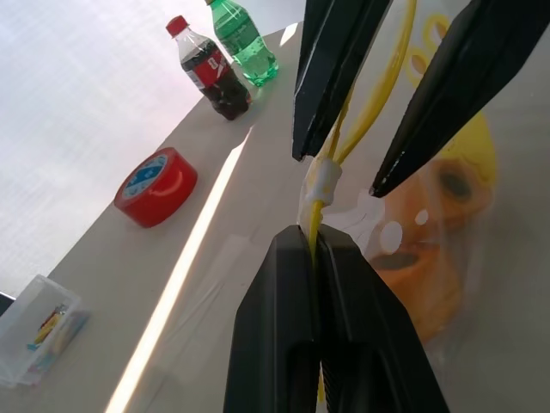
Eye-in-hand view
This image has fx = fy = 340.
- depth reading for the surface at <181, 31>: 48.2 cm
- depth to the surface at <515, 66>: 7.4 cm
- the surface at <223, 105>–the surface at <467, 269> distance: 45.8 cm
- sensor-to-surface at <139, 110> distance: 84.6 cm
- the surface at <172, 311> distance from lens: 31.9 cm
